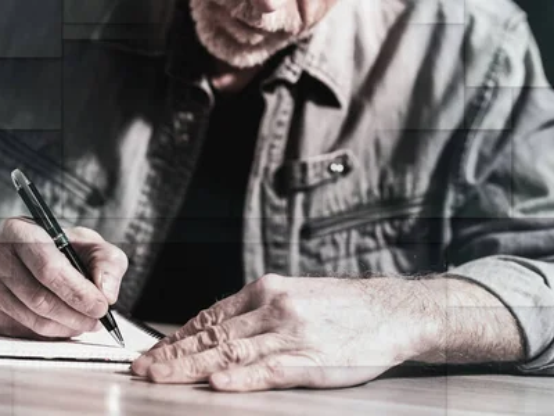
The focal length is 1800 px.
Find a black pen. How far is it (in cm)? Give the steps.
Location: (58, 239)
Edge pixels: (15, 169), (125, 347)
Size in pixels = sqrt((125 - 15)**2 + (347 - 169)**2) = 209 px
True size ~ 14.6 cm
Distance = focal length * true size / size in pixels = 1800 * 14.6 / 209 = 125.7 cm
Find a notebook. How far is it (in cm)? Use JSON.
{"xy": [46, 350], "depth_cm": 117.8}
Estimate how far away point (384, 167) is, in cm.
128.1
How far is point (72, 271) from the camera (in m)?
1.19
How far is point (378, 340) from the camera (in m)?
1.17
